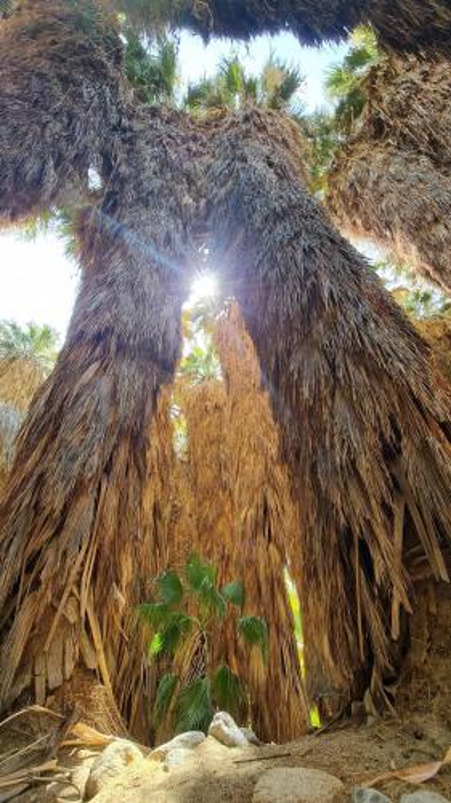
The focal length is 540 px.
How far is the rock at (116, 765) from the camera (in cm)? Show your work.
Opposite edges: (83, 798), (142, 751)
Real span ≈ 28.3 cm
Span in pixels = sqrt((142 - 83)^2 + (798 - 751)^2) = 75 px
Depth = focal length * real span / span in pixels = 540 * 28.3 / 75 = 203.8 cm
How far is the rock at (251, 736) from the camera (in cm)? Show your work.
Opposite edges: (243, 726), (257, 746)
Real span ≈ 11.6 cm
Span in pixels = sqrt((257 - 243)^2 + (746 - 726)^2) = 24 px
Depth = focal length * real span / span in pixels = 540 * 11.6 / 24 = 261.0 cm
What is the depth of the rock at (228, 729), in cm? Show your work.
Opposite edges: (212, 719), (248, 745)
Real span ≈ 18.9 cm
Span in pixels = sqrt((248 - 212)^2 + (745 - 719)^2) = 44 px
Depth = focal length * real span / span in pixels = 540 * 18.9 / 44 = 232.0 cm
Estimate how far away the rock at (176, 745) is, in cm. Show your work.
Opposite edges: (148, 758), (204, 733)
Real span ≈ 25.1 cm
Span in pixels = sqrt((204 - 148)^2 + (758 - 733)^2) = 61 px
Depth = focal length * real span / span in pixels = 540 * 25.1 / 61 = 222.2 cm
